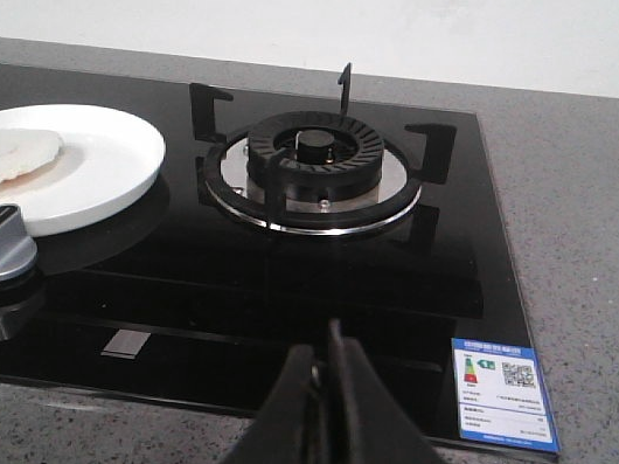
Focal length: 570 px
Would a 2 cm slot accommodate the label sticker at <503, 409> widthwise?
Nope
